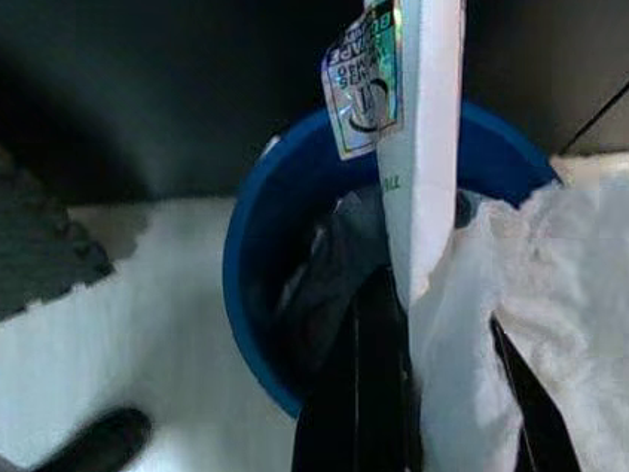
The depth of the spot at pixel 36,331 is 0.73m.
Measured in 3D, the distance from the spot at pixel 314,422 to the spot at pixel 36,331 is 0.74m.
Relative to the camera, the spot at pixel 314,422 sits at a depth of 0.07m.
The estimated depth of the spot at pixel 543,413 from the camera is 0.07m.
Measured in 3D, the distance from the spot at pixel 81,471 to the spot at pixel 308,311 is 0.30m.
